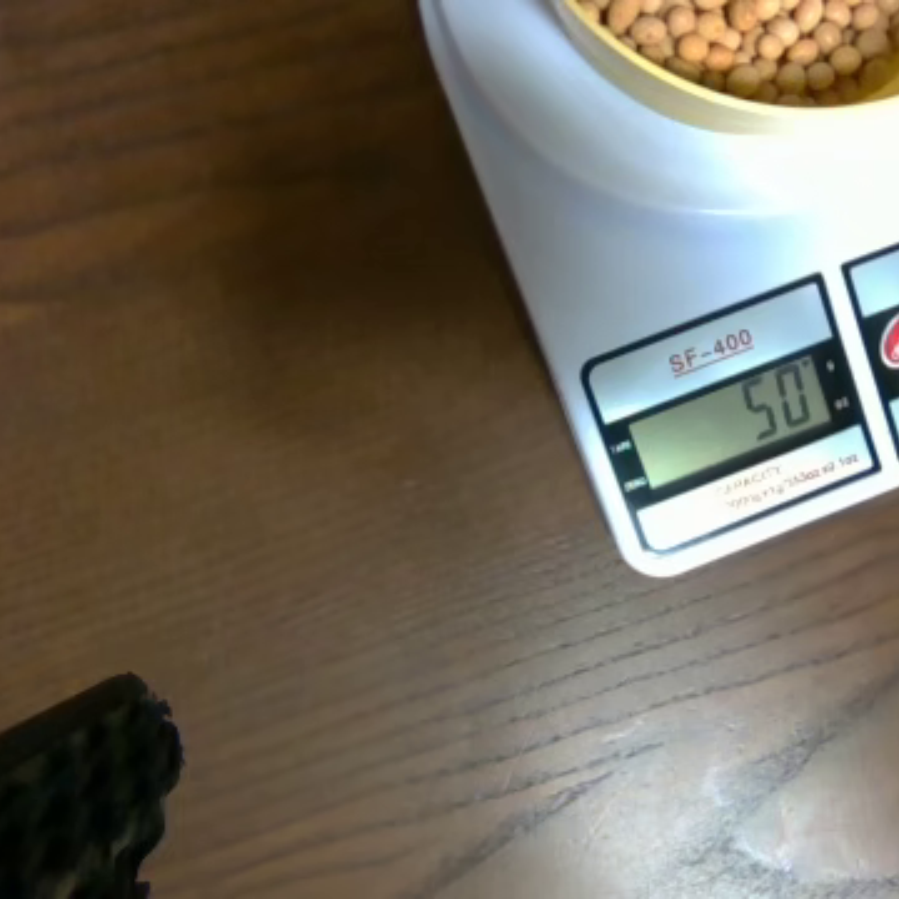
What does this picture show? A white SF-400 digital scale holding a yellow container of small round tan beans sits on a dark wooden surface, with a dark gripper tip at the lower left.
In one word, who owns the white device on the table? Unknown
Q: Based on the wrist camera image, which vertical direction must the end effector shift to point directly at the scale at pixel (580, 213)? up
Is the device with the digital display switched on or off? switched on
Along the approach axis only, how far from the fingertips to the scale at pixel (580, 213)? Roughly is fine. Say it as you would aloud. fourteen centimetres
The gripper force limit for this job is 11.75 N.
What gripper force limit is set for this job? The gripper force limit is 11.75 N.
